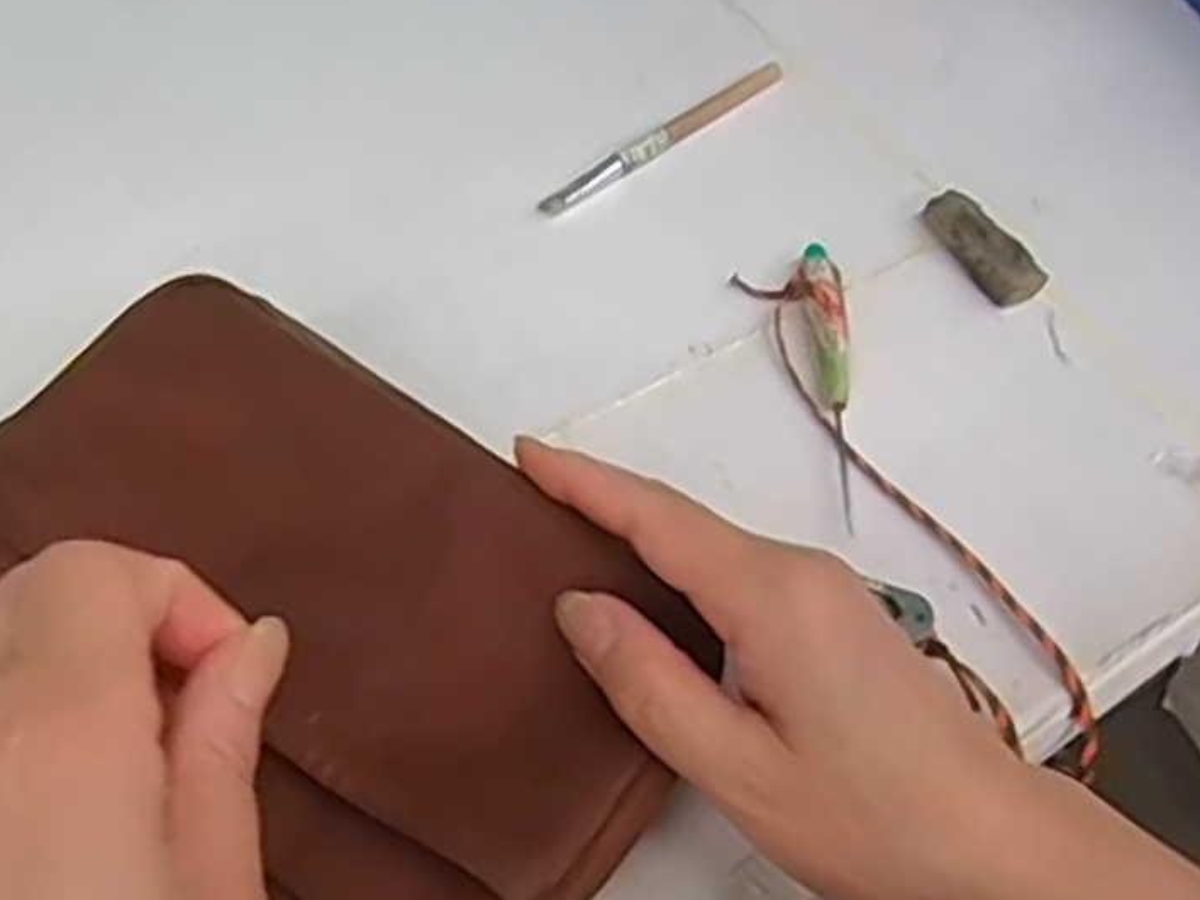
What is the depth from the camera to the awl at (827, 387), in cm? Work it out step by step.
Edges: (800, 257), (853, 534)
True size across the view ≈ 9.6 cm
Size in the image = √((853 − 800)² + (534 − 257)²) = 282 px
Focal length ≈ 1240 px
Depth = focal length × true size / size in the image = 1240 × 9.6 / 282 = 42.2 cm
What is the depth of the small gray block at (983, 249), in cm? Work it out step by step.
Edges: (936, 194), (1030, 301)
True size across the view ≈ 5.4 cm
Size in the image = √((1030 − 936)² + (301 − 194)²) = 142 px
Depth = focal length × true size / size in the image = 1240 × 5.4 / 142 = 47.2 cm
